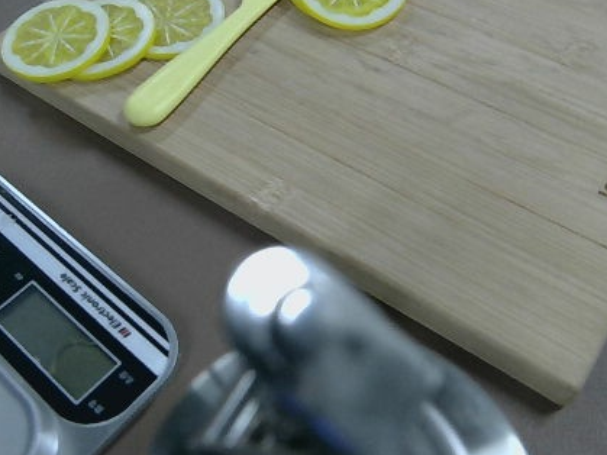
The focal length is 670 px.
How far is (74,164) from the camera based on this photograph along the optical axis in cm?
32.5

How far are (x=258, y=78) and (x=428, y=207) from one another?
4.30 inches

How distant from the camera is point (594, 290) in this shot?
10.37 inches

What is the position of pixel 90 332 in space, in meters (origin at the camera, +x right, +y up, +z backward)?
(-0.081, -0.040, -0.252)

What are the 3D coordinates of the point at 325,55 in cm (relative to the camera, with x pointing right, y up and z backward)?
(1.1, 8.7, -34.0)

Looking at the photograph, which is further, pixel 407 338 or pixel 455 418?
pixel 407 338

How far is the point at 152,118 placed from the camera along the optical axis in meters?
0.311

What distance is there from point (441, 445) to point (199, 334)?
0.115 metres

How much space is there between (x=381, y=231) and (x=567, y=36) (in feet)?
0.503

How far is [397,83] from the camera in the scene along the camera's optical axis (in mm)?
329

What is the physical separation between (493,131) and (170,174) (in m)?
0.151

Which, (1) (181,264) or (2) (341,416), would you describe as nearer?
(2) (341,416)

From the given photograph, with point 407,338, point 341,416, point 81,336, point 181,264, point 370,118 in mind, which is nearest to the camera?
point 341,416

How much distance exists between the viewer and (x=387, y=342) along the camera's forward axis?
219mm

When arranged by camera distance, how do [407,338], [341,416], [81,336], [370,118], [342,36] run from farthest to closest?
[342,36], [370,118], [407,338], [81,336], [341,416]

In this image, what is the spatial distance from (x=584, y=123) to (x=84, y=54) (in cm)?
24.1

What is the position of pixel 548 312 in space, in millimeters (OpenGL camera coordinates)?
(93, -32, -259)

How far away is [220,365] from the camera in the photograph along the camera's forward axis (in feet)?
0.772

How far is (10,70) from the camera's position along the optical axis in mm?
334

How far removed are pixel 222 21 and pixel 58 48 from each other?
85 mm

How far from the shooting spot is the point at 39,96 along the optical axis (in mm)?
344

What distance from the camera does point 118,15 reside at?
0.350 metres
